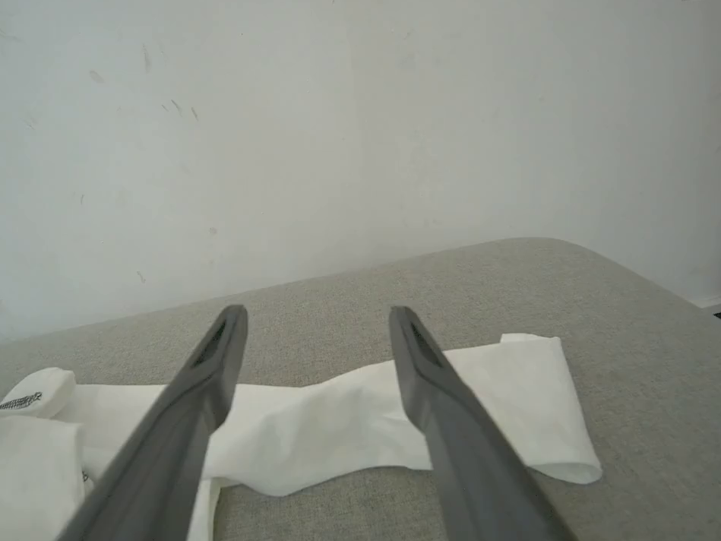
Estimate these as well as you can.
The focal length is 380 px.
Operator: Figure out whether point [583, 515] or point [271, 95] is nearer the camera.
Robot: point [583, 515]
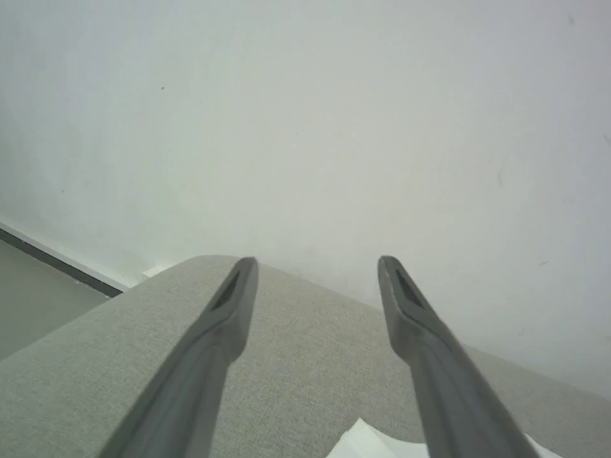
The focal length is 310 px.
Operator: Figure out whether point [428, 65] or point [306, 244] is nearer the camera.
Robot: point [428, 65]
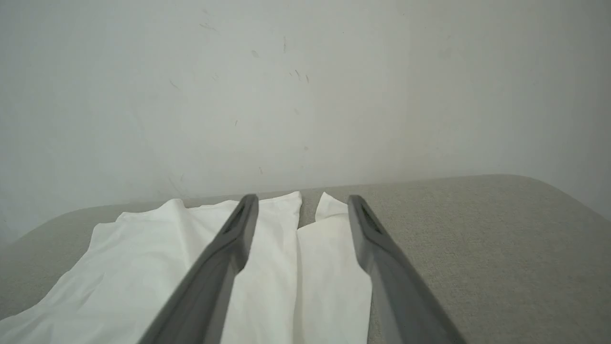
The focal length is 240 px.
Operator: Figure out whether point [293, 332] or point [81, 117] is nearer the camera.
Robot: point [293, 332]
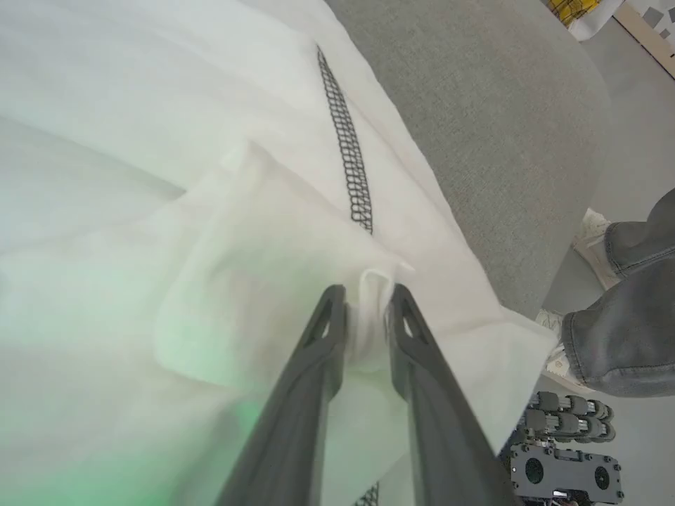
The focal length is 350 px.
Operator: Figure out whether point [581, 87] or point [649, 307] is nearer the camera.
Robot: point [581, 87]
